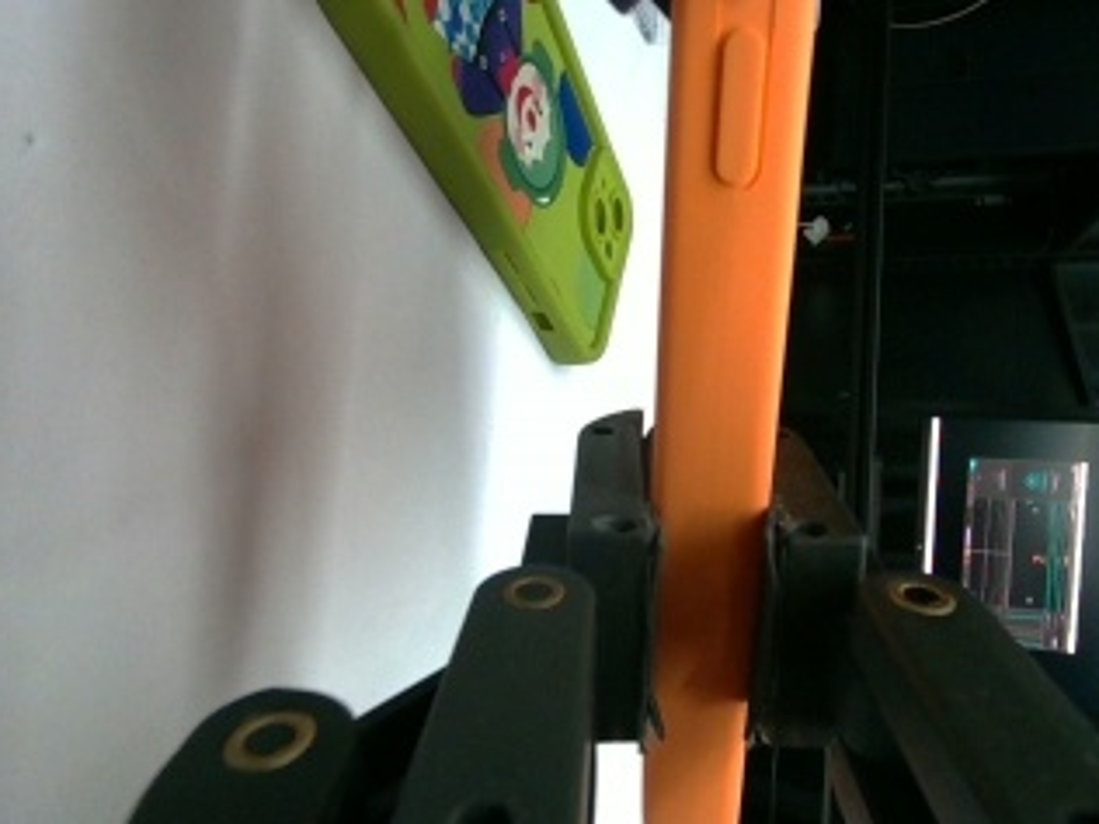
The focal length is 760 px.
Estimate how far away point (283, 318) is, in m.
0.14
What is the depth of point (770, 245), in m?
0.07
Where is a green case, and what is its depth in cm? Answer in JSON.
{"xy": [467, 60], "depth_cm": 17.5}
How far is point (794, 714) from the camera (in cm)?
7.9
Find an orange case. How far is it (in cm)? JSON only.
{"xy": [739, 39], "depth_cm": 6.8}
